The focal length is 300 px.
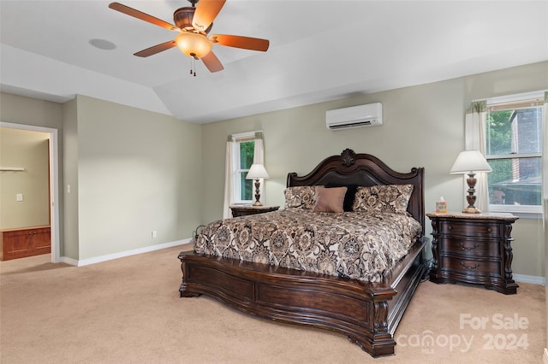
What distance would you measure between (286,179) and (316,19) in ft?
8.89

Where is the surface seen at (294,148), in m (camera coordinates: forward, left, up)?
(5.17, -0.35, 0.59)

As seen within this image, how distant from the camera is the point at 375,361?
6.29ft

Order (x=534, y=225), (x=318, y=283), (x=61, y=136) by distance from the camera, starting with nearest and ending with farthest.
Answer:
(x=318, y=283), (x=534, y=225), (x=61, y=136)

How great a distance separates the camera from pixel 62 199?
15.7 ft

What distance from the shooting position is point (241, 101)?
499 centimetres

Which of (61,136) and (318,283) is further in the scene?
(61,136)

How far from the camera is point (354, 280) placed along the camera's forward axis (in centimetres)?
218

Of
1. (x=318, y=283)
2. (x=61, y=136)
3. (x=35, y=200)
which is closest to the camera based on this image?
(x=318, y=283)

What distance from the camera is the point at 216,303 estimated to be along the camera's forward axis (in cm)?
288

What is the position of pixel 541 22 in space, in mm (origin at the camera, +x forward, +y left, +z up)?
(2844, -2570, 1534)

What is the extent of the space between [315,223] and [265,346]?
1107mm

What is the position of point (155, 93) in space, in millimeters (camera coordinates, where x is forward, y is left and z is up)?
(5312, 2128, 1590)

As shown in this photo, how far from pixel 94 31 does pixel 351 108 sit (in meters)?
3.35

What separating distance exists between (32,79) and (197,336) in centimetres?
414

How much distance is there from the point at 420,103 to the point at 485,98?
0.73 m

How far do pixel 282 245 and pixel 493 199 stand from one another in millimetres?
2885

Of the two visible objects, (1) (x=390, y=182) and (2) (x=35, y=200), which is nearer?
(1) (x=390, y=182)

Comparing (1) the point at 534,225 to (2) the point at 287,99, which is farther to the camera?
(2) the point at 287,99

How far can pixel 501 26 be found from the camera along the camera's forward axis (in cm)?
294

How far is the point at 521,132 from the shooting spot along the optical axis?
11.6ft

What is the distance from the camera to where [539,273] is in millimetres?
3328

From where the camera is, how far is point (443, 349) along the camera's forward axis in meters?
2.04
